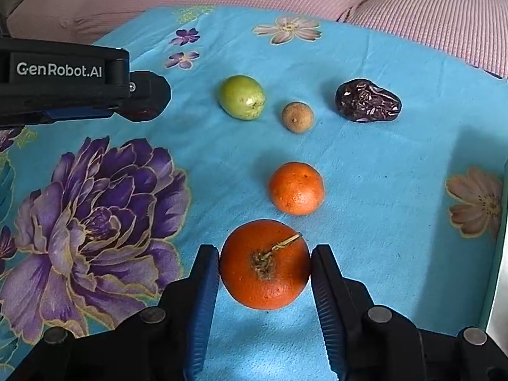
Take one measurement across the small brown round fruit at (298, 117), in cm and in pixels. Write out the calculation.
True span ≈ 2.7 cm
Edge pixels: (281, 117), (314, 117)
Span in the image = 314 - 281 = 33 px
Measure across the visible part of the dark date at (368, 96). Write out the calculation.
True span ≈ 3.5 cm
Edge pixels: (368, 79), (368, 122)
Span in the image = 122 - 79 = 43 px
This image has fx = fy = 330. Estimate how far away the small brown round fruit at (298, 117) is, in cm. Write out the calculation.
Depth = focal length · true span / span in the image = 330 · 2.7 / 33 = 27.0 cm
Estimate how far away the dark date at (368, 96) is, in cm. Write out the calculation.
Depth = focal length · true span / span in the image = 330 · 3.5 / 43 = 26.9 cm
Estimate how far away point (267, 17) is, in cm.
41.6
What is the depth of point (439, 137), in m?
0.247
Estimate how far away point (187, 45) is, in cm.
38.4
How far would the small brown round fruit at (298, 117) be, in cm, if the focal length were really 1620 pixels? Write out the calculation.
Depth = focal length · true span / span in the image = 1620 · 2.7 / 33 = 132.5 cm
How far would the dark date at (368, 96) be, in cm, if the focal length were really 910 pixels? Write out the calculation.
Depth = focal length · true span / span in the image = 910 · 3.5 / 43 = 74.1 cm
